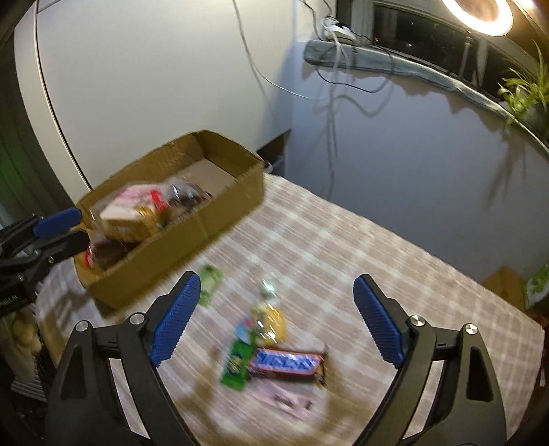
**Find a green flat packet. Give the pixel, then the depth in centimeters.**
x=235, y=363, 16 cm

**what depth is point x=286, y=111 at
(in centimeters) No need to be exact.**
63 cm

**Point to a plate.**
I can't spot any plate.

